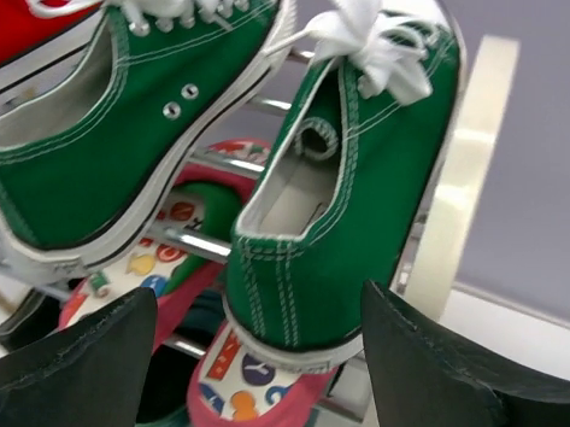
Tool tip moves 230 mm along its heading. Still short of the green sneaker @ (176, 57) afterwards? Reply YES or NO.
NO
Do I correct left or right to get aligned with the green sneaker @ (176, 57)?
left
